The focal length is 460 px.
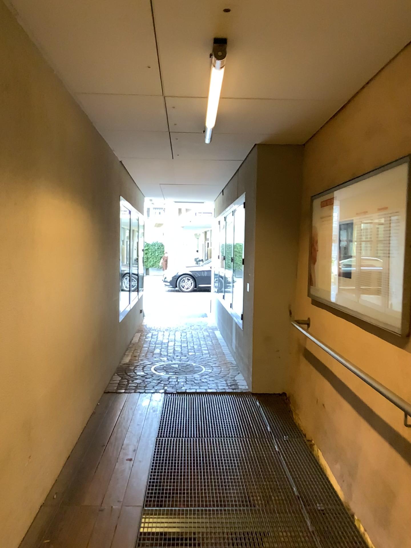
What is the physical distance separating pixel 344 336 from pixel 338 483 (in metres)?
0.95

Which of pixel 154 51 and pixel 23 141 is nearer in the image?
pixel 23 141

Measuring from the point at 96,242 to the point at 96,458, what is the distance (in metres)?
1.87

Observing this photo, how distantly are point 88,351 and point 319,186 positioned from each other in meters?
2.44

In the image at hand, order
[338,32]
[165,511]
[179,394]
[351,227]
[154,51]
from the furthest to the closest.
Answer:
1. [179,394]
2. [351,227]
3. [165,511]
4. [154,51]
5. [338,32]

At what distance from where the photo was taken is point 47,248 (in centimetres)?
268

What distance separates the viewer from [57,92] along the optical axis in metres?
2.90

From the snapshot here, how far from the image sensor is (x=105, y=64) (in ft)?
8.69

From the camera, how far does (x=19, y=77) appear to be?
221 centimetres

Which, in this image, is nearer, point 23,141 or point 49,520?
point 23,141

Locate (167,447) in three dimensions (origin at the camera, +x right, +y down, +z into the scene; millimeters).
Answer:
(-296, 1313, 3430)

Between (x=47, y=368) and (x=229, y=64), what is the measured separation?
2.04 metres

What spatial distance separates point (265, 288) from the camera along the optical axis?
15.6ft

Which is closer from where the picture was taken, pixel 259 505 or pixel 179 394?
pixel 259 505

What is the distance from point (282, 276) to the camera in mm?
4715

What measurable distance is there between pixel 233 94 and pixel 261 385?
2.95 meters

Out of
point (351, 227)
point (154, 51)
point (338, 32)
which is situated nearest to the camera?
point (338, 32)

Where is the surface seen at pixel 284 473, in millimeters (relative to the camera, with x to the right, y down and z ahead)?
(531, 1359, 3096)

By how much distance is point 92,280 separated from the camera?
13.2ft

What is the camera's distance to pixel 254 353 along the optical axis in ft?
15.6

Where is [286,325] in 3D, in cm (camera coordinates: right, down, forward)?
(83, 55, 474)

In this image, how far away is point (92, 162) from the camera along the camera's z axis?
3.93m

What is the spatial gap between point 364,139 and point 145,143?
2.44m
